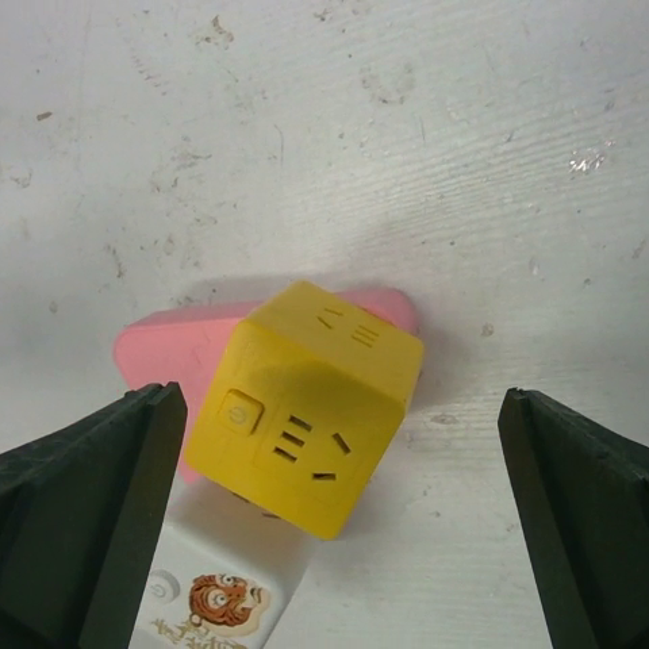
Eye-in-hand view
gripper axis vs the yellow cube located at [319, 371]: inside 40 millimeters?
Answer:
Yep
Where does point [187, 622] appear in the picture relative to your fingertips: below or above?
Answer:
Below
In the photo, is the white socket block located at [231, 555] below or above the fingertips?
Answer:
Below
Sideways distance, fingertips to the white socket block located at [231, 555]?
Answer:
Left: 40 millimeters
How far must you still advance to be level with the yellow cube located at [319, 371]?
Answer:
~22 millimeters
